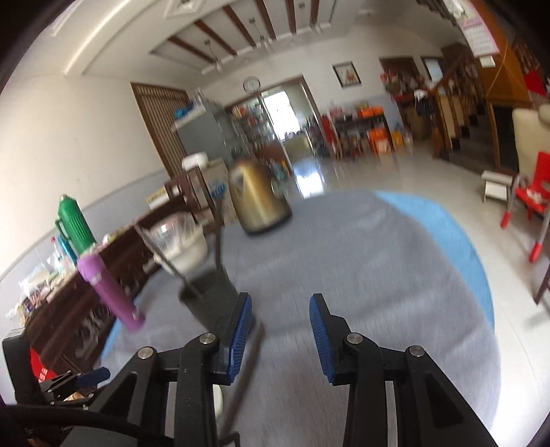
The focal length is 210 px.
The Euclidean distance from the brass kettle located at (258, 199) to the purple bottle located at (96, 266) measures 44.8 cm.
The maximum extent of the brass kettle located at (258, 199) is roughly 20.9 cm.
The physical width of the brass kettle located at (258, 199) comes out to 14.1 cm.
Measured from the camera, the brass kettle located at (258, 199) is 55.5 cm away.
